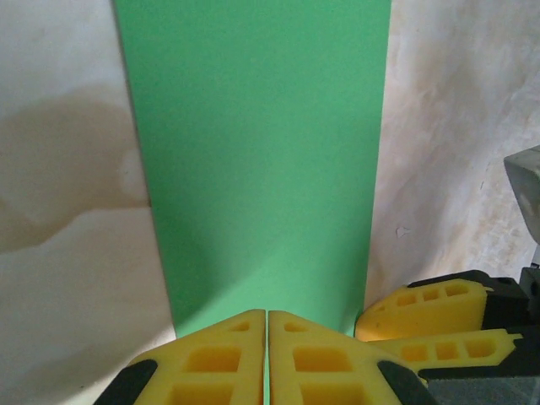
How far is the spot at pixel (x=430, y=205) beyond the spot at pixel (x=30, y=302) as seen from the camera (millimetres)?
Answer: 122
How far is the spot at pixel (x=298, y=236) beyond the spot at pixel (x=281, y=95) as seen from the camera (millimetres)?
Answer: 23
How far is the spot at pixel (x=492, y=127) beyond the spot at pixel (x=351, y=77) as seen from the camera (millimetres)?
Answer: 108
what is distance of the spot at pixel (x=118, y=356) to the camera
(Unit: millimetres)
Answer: 86
